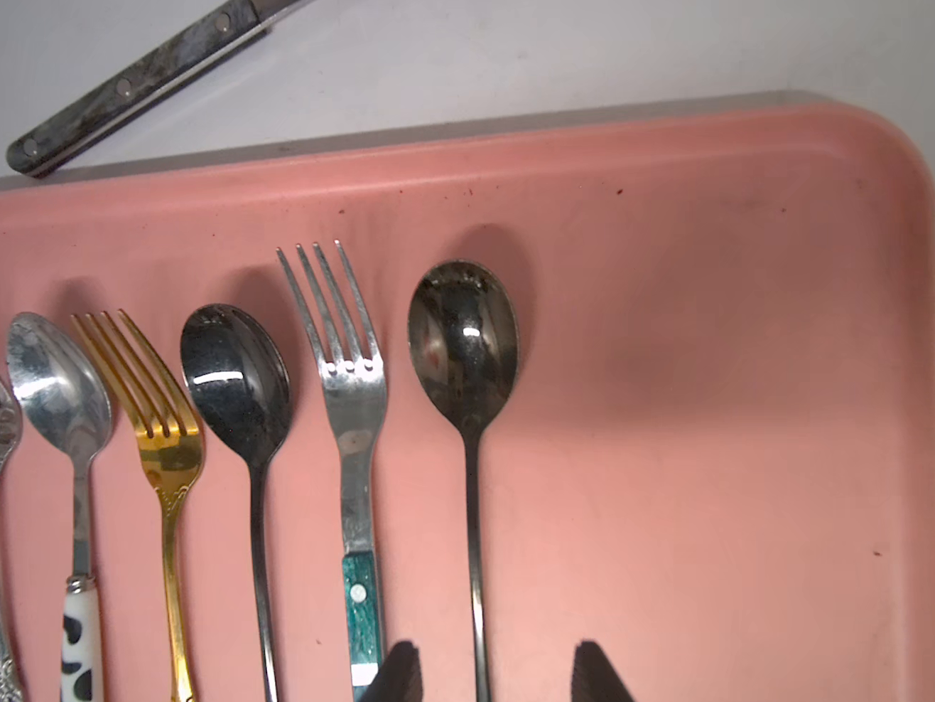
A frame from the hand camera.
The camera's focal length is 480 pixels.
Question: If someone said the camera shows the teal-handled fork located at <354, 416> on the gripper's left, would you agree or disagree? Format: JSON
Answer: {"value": "agree"}

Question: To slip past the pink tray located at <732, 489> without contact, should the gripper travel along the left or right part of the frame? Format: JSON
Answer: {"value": "left"}

